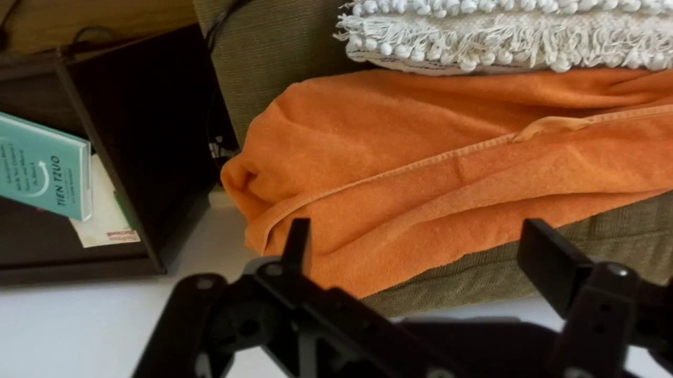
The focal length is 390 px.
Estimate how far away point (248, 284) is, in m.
0.12
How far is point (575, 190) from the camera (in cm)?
41.0
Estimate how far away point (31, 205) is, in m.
0.74
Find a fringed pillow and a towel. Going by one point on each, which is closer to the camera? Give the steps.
Fringed pillow: at (505, 37), depth ≈ 39.9 cm
Towel: at (388, 130), depth ≈ 46.0 cm
Comparison: 39.9 < 46.0
Closer to the camera: fringed pillow
